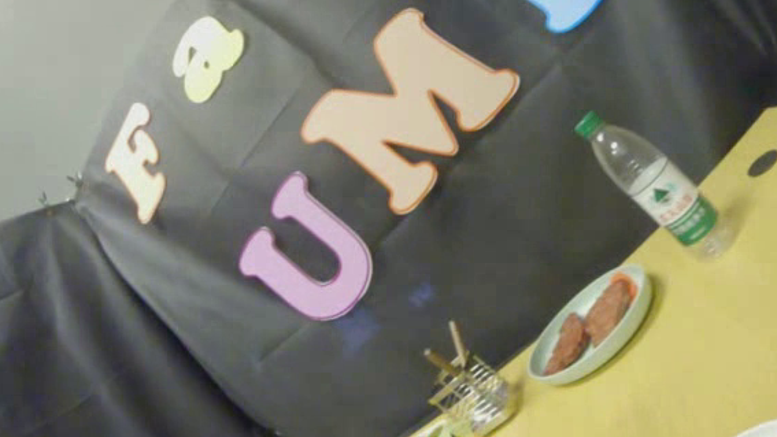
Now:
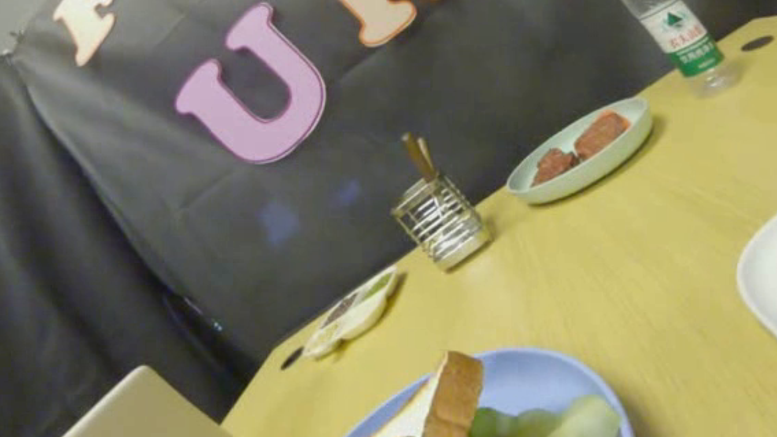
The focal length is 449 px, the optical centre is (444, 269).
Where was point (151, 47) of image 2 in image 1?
[206, 212]
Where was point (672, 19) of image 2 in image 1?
[658, 194]
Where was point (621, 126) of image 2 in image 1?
[628, 297]
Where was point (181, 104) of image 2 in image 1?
[245, 268]
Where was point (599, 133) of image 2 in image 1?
[608, 306]
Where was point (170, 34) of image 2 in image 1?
[220, 200]
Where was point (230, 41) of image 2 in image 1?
[276, 211]
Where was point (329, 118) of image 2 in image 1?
[378, 281]
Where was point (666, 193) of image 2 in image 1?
[640, 406]
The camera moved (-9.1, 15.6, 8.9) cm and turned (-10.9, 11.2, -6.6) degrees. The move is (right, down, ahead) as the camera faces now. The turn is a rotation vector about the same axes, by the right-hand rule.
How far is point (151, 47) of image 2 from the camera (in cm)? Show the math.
Match in image 1: (206, 212)
Lens distortion: too large to triangulate
Depth: about 74.9 cm
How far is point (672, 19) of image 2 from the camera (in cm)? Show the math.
Match in image 1: (658, 194)
Lens distortion: too large to triangulate
Depth: about 37.3 cm
